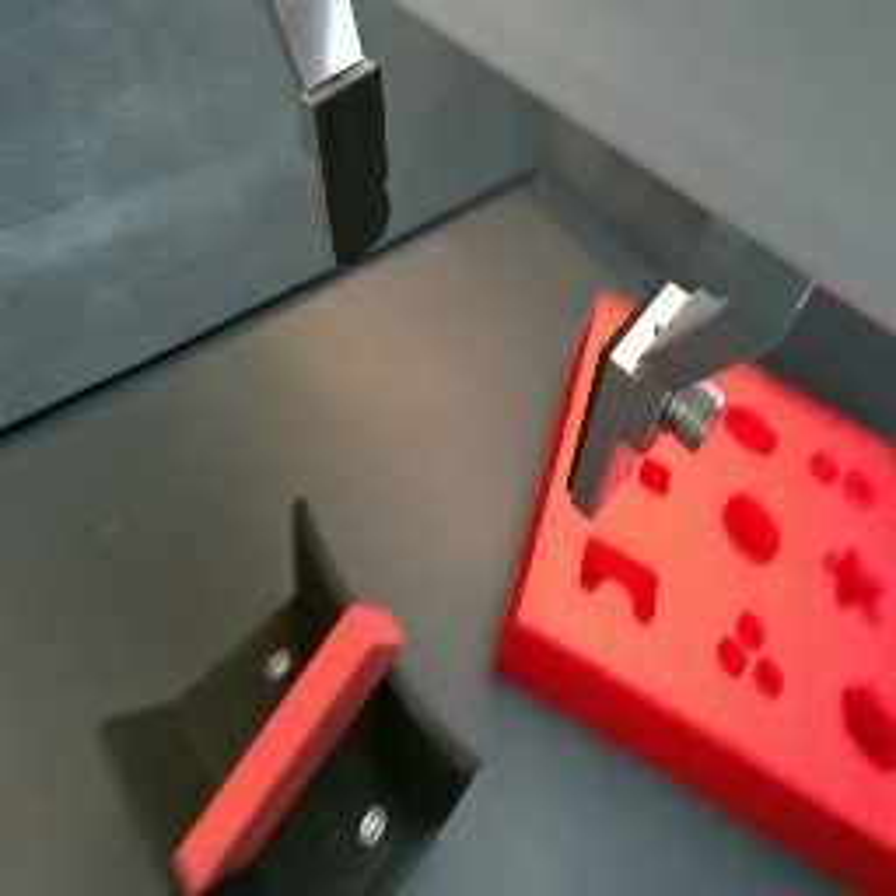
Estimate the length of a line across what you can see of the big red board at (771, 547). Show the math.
True span ≈ 25.1 cm
Edges: (659, 763), (838, 419)
Span in the image = √((838 - 659)² + (763 - 419)²) = 388 px
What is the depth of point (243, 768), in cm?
20.9
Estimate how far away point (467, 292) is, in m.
0.47
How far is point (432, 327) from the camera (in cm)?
44.0
